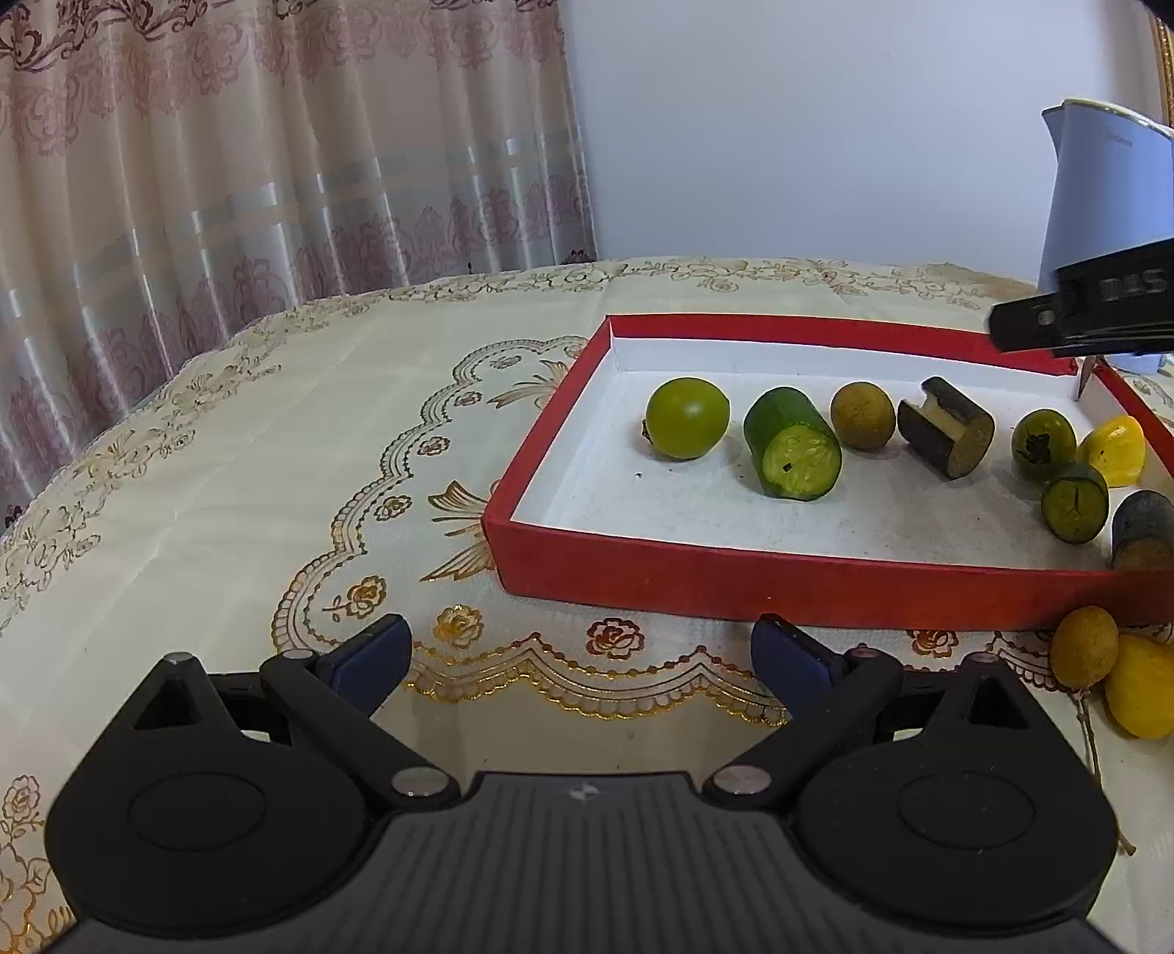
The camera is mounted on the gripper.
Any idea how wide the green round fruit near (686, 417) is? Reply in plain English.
Looks like 0.036 m.

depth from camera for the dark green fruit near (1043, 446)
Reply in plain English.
0.178 m.

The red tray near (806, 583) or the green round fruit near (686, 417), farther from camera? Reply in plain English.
The green round fruit is more distant.

